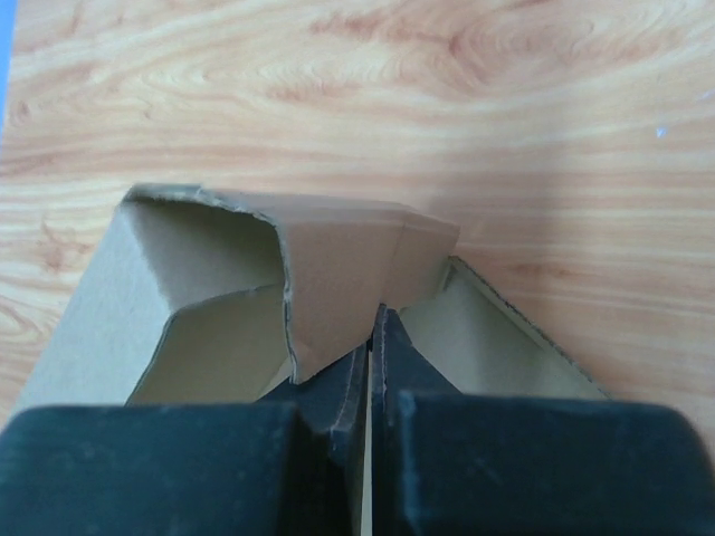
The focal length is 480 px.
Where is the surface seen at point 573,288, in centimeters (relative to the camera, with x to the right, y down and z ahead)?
(8.9, 0.8, 19.5)

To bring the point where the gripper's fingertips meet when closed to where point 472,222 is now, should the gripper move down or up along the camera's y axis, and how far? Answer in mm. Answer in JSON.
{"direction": "up", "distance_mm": 38}

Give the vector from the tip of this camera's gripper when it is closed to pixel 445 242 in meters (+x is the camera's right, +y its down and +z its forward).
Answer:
(0.039, -0.028, 0.050)

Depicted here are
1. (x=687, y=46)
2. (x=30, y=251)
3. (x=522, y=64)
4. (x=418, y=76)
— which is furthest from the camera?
(x=30, y=251)

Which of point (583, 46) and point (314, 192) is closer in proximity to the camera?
point (583, 46)

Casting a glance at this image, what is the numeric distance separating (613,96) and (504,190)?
57mm

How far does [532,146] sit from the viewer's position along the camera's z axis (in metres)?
0.21

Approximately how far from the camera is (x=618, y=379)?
0.18 metres

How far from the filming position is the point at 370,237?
0.13 m

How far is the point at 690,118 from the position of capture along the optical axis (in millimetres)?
179

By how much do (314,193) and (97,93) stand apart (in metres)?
0.22

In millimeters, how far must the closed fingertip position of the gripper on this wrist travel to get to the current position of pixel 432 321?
73

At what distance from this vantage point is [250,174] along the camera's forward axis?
285 mm

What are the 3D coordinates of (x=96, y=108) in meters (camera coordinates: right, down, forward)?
(-0.199, -0.121, 0.366)

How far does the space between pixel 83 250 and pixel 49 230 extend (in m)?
0.05

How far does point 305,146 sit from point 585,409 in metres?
0.25

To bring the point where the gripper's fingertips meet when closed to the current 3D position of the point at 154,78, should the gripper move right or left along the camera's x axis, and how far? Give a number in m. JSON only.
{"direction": "left", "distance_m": 0.139}

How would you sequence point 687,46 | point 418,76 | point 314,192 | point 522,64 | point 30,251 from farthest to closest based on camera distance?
point 30,251, point 314,192, point 418,76, point 522,64, point 687,46

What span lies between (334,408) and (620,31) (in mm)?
202

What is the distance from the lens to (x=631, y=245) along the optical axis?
18.6 centimetres

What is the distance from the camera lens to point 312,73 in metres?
0.27

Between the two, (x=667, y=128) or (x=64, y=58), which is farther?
(x=64, y=58)

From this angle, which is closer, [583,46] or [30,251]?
[583,46]

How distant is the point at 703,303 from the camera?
0.567 ft

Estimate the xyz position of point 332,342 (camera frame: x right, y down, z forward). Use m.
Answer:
(-0.005, 0.016, 0.106)

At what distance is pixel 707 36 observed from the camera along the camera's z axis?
178 millimetres

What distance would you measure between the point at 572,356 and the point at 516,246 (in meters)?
0.05
